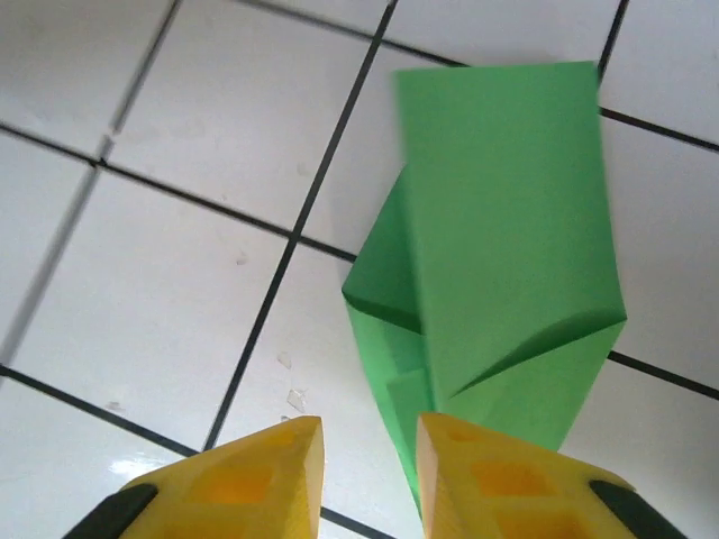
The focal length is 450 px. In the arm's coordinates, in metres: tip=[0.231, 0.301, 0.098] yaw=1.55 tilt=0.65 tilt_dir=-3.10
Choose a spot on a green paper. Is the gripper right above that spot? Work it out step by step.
Green paper: pixel (506, 247)
Spot straight below the gripper: (378, 398)
Gap right in the picture ≈ 0.052 m
Gap up in the picture ≈ 0.057 m
Picture right, in the arm's axes = (cos(yaw), sin(yaw)) = (cos(1.55), sin(1.55)) = (0.021, 1.000)
Picture up, in the arm's axes = (-sin(yaw), cos(yaw)) = (-1.000, 0.021)
Move = gap right × picture right + gap up × picture up = 0.052 × (0.021, 1.000) + 0.057 × (-1.000, 0.021) = (-0.056, 0.053) m
New position = tip + move = (0.231, 0.301) + (-0.056, 0.053) = (0.175, 0.354) m
Distance to move = √((-0.056)² + 0.053²) = 0.077 m
Lined up (within 0.02 m)? 0.077 ≥ 0.02, so no
